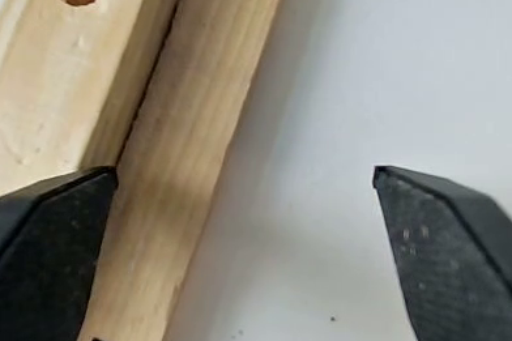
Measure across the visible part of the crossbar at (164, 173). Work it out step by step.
Actual size: about 2.7 cm
Edge pixels: (120, 159), (213, 190)
Apparent size = sqrt((213 - 120)^2 + (190 - 159)^2) = 98 px
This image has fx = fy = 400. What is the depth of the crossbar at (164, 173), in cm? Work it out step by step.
Depth = focal length * actual size / apparent size = 400 * 2.7 / 98 = 11.0 cm
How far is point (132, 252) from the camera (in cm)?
10.3
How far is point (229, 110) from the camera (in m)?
0.108
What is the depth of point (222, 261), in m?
0.110
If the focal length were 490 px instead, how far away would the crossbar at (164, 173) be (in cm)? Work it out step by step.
Depth = focal length * actual size / apparent size = 490 * 2.7 / 98 = 13.5 cm
